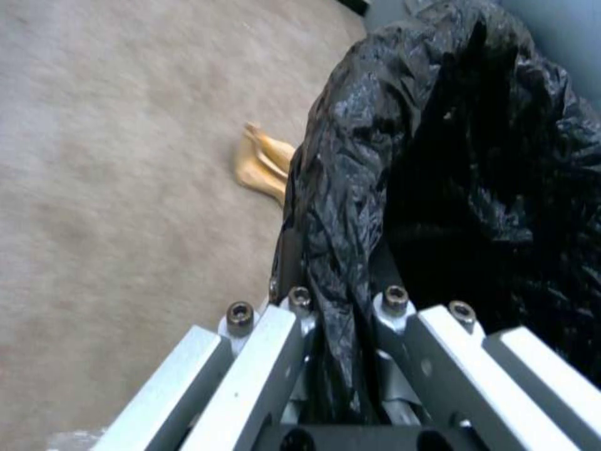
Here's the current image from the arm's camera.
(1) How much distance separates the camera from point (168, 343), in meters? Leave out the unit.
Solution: 0.38
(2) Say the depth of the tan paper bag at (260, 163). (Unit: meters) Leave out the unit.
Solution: 0.56
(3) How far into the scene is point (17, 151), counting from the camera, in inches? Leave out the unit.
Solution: 16
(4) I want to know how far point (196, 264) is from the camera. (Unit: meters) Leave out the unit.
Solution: 0.45
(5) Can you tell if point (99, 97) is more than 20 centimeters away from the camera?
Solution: Yep.
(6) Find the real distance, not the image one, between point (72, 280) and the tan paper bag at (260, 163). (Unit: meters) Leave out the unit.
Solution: 0.31
